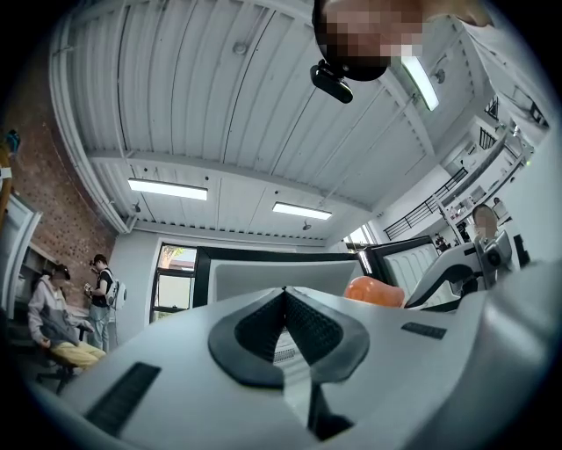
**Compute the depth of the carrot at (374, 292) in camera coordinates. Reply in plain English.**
It's about 0.11 m away.

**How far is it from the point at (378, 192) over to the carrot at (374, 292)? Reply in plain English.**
Roughly 3.41 m in a straight line.

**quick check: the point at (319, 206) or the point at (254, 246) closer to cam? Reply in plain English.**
Pretty sure it's the point at (319, 206).

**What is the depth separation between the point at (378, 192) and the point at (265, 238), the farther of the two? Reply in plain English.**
0.88 m more distance.

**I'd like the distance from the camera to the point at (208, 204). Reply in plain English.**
About 2.27 m from the camera.

